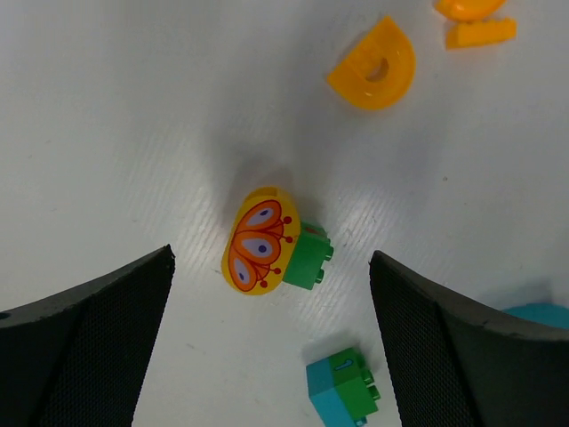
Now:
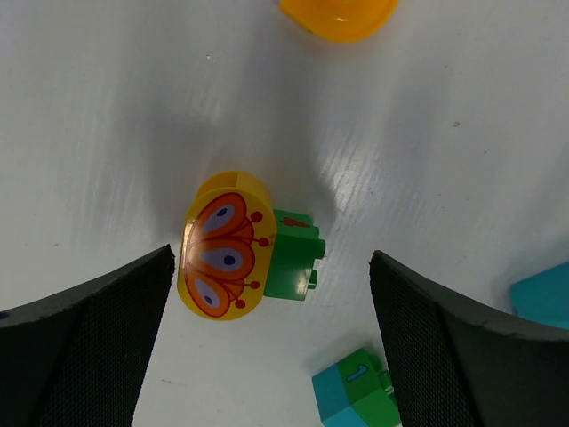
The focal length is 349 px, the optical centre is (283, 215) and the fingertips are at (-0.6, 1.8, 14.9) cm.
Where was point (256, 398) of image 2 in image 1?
[257, 375]
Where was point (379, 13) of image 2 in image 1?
[395, 94]
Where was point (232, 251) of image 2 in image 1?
[266, 242]
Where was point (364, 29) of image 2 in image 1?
[383, 103]
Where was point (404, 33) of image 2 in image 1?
[412, 108]
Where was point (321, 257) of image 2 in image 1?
[329, 260]
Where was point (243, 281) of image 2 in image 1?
[269, 266]
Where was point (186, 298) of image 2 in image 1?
[225, 272]
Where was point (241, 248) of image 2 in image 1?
[272, 241]
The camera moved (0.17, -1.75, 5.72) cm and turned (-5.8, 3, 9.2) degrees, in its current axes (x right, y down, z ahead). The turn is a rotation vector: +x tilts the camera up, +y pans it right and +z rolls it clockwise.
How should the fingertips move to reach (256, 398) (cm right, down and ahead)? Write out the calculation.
Same point in image 1: (257, 375)
Lens distortion: small
Corrected for the turn = (257, 375) rotated by (5.8, -3, -9.2) degrees = (262, 338)
Disparity in y = 338 − 398 = -60 px
Pixels from centre = 338 − 215 = 123 px
Depth = (focal length × move down − pixels from centre × move ahead) / disparity = (349 × (-1.75) − 123 × 5.72) / (-60) = (-610.75 − 703.56) / (-60) = -1314.31 / (-60) = 21.9 cm
Right of the camera ≈ -1.7 cm
Down from the camera ≈ 11.6 cm
Offset = (right, down, depth) − fingertips = (-1.7, 11.6, 21.9) − (-0.6, 1.8, 14.9) = (-1.1, 9.8, 7.0) cm
Is that point where the fingertips would close? no
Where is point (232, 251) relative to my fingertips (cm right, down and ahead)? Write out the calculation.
Same point in image 1: (266, 242)
Lens distortion: small
Corrected for the turn = (266, 242) rotated by (5.8, -3, -9.2) degrees = (249, 211)
Disparity in y = 211 − 251 = -40 px
Pixels from centre = 211 − 215 = -4 px
Depth = (focal length × move down − pixels from centre × move ahead) / disparity = (349 × (-1.75) − (-4) × 5.72) / (-40) = (-610.75 − (-22.88)) / (-40) = -587.87 / (-40) = 14.7 cm
Right of the camera = (x − centre x) × depth / focal length = (232 − 283) × 14.7 / 349 = -2.1 cm
Down from the camera = (y − centre y) × depth / focal length = (251 − 215) × 14.7 / 349 = 1.5 cm
Offset = (right, down, depth) − fingertips = (-2.1, 1.5, 14.7) − (-0.6, 1.8, 14.9) = (-1.5, -0.3, -0.2) cm
Is that point where the fingertips would close? yes
